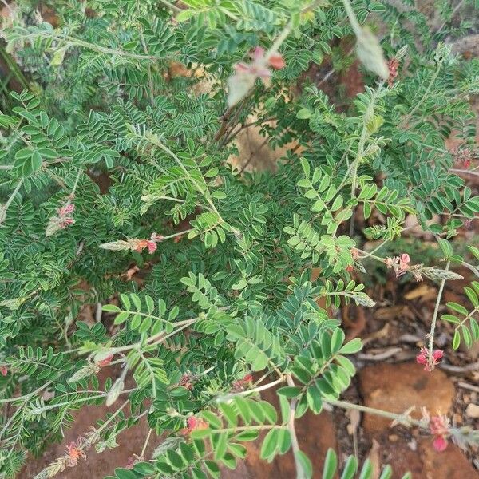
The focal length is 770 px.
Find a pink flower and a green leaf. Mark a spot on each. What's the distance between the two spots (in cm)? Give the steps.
Pink flower: at (252, 73), depth ≈ 38.1 cm
Green leaf: at (270, 444), depth ≈ 41.4 cm
Gap in the image plane ≈ 19.2 cm
Depth gap = 41.4 − 38.1 = 3.3 cm
Total distance = √(gap in the image plane² + depth gap²) = √(19.2² + 3.3²) = 19.5 cm
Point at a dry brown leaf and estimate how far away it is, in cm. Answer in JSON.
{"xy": [375, 460], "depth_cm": 78.7}
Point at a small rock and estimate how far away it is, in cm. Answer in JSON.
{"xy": [403, 391], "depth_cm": 79.4}
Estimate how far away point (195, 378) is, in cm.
53.2
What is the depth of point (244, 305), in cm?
52.5
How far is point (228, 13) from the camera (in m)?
0.428
